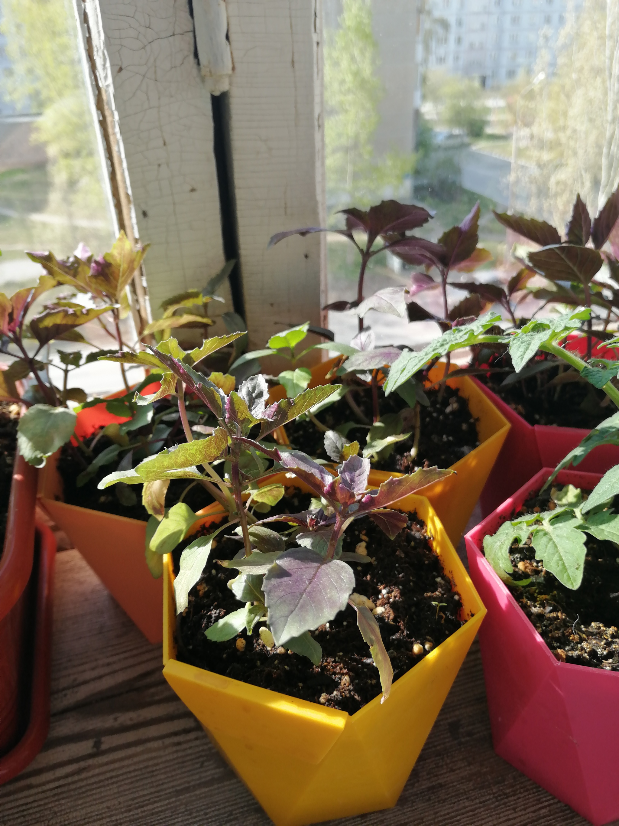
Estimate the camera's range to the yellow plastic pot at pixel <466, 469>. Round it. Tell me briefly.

It's 0.39 metres away.

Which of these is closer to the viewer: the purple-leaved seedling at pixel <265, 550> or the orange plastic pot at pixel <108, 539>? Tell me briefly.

I'd say the purple-leaved seedling.

